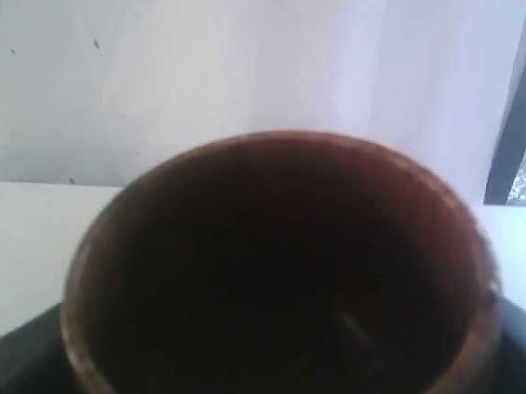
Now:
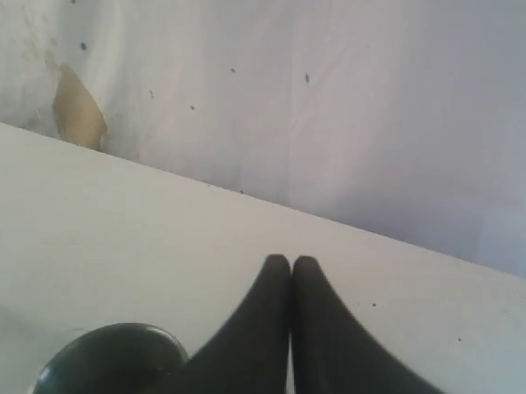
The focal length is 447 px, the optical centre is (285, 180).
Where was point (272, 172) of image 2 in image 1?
[90, 154]
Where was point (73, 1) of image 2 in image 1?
out of view
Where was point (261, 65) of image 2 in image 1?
[38, 39]
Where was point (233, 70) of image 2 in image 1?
[9, 49]
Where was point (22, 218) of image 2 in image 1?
out of view
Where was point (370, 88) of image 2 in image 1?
[159, 45]
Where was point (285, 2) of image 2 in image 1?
out of view
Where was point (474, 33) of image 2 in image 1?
out of view
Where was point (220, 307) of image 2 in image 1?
[31, 306]
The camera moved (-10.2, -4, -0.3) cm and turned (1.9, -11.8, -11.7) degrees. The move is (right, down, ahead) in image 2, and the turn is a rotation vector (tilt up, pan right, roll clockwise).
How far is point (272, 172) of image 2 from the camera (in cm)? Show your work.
Match in image 1: (90, 154)
Lens distortion: small
With the camera's turn undone = (90, 154) rotated by (-1.9, 11.8, 11.7) degrees = (199, 142)
Disparity in x = 199 − 272 = -73 px
Pixels from centre = 199 − 285 = -86 px
Depth = (focal length × move right − pixels from centre × move ahead) ÷ disparity = (447 × (-10.2) − (-86) × (-0.3)) ÷ (-73) = (-4559.4 − 25.8) ÷ (-73) = -4585.2 ÷ (-73) = 62.8 cm
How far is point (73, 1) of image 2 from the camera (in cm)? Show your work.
Match in image 1: out of view, so can't triangulate
Depth ≈ 62.5 cm
